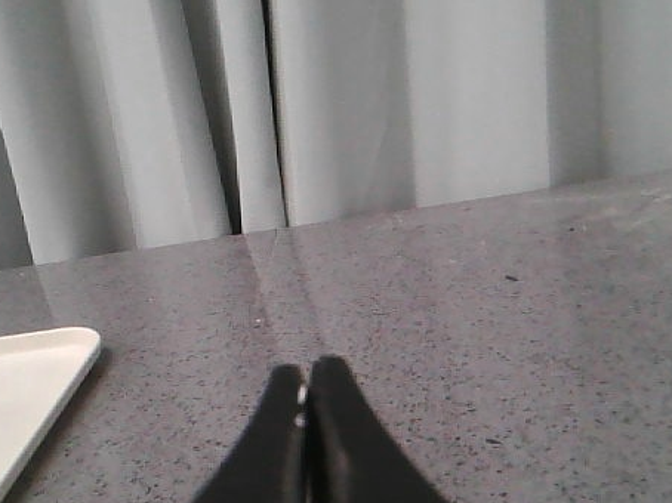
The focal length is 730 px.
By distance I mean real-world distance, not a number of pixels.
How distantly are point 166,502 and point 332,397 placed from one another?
231mm

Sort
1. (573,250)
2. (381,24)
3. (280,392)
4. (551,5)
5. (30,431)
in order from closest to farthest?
1. (280,392)
2. (30,431)
3. (573,250)
4. (551,5)
5. (381,24)

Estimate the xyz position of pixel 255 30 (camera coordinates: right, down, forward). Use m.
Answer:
(-0.068, -0.185, 0.601)

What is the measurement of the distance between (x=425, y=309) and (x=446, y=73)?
282 mm

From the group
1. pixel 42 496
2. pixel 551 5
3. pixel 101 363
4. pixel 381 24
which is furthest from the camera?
pixel 381 24

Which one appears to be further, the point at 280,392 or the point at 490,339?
the point at 490,339

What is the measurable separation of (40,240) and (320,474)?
2.095ft

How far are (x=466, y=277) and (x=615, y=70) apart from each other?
0.290m

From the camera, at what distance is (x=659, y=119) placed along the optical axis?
0.648 m

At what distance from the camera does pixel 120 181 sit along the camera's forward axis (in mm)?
677

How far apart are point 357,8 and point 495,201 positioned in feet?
0.668

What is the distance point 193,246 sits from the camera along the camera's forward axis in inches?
25.31

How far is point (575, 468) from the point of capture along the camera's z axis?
286mm

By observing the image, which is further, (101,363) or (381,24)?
(381,24)

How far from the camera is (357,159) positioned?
0.654 m

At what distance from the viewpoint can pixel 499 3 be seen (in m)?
0.603

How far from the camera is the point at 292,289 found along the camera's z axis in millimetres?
506

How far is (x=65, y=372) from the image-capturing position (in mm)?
426

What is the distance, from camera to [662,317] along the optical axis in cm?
38.8

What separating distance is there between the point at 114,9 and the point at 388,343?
38.7 cm

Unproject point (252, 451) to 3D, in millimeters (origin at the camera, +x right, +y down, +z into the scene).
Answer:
(-10, 23, 86)

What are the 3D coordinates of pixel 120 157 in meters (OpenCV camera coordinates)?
(-0.198, -0.086, 0.660)

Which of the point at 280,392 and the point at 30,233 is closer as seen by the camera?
the point at 280,392
